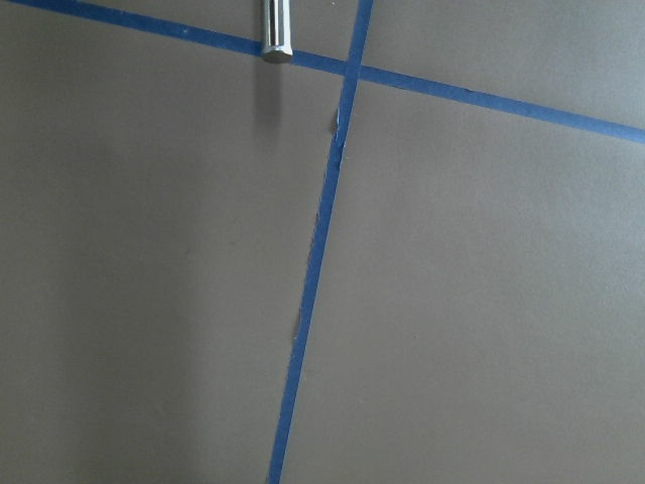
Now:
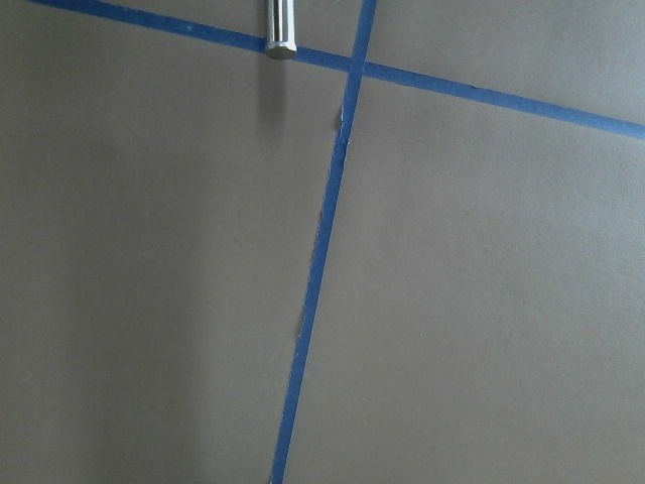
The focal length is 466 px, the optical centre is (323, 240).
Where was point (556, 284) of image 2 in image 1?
[551, 286]
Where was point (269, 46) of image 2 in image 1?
[265, 50]
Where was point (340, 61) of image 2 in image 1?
[336, 64]
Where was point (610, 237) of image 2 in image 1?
[604, 239]
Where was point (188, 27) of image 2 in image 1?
[185, 31]
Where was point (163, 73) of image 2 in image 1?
[160, 76]
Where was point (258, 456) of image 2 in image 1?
[255, 458]
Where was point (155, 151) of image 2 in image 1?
[152, 154]
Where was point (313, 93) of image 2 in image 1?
[309, 96]
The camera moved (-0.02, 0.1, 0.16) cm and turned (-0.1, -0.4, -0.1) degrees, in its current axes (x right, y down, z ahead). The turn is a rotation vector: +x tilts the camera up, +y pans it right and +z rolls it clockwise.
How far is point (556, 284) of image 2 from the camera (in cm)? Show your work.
Same point in image 1: (551, 286)
Lens distortion: small
Corrected for the turn = (551, 286) rotated by (0.1, 0.4, 0.1) degrees = (555, 286)
Parallax in y = 286 − 284 = 2 px, too small to triangulate
Depth ≈ 37.2 cm
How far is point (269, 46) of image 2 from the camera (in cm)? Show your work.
Same point in image 1: (265, 50)
Lens distortion: small
Corrected for the turn = (265, 50) rotated by (0.1, 0.4, 0.1) degrees = (269, 49)
Parallax in y = 49 − 46 = 3 px, too small to triangulate
Depth ≈ 27.4 cm
